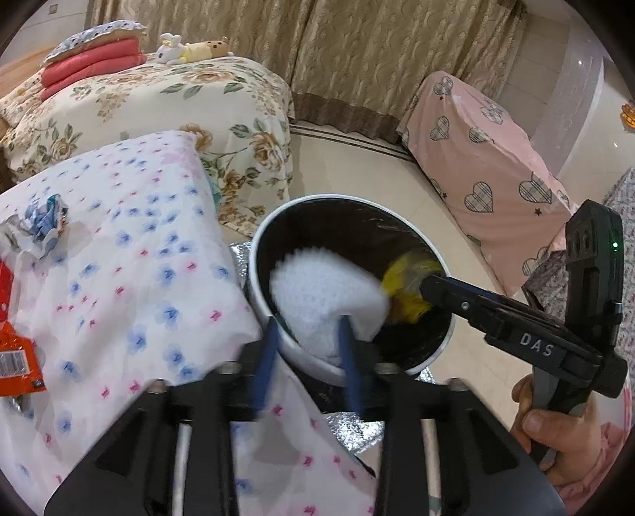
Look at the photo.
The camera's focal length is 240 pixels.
Prompt: How far back from the spot at (x=175, y=141) is the spot at (x=248, y=130) along the optical axis? Give it in millimetres. A rough figure will do.
Response: That's about 396 mm.

Prompt: distance camera the spot at (x=253, y=315)
Give it in millimetres. A rough figure will do.
Response: Estimated at 151 mm.

Prompt: Tell me if the spot at (x=415, y=175) is farther away than the spot at (x=221, y=248).
Response: Yes.

Prompt: What's the distance from my viewpoint to the spot at (x=309, y=111)? Give it in millimetres. A rough figure will do.
Response: The camera is 1643 mm from the spot at (x=309, y=111).

Prompt: distance from camera to the spot at (x=268, y=364)? Give it in millimetres. A rough figure will do.
Response: 91 mm or so.

Prompt: What's the distance between the spot at (x=253, y=315) and the spot at (x=309, y=111)? Give it in millimetres. A rough figure will do.
Response: ~1905 mm

